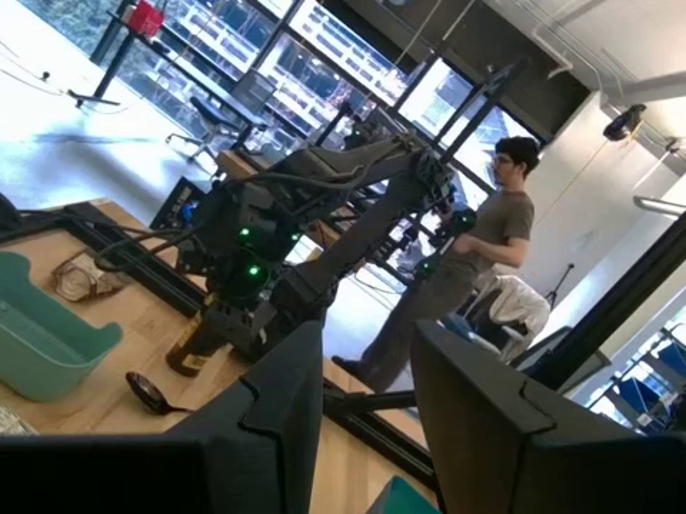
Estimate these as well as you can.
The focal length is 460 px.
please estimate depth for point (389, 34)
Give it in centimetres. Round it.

423 centimetres

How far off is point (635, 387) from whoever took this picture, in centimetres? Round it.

417 centimetres

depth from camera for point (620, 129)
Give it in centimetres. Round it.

413 centimetres

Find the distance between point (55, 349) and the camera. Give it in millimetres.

473 millimetres

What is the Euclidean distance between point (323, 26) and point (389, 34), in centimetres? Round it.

61 centimetres

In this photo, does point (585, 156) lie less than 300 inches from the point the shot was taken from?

yes

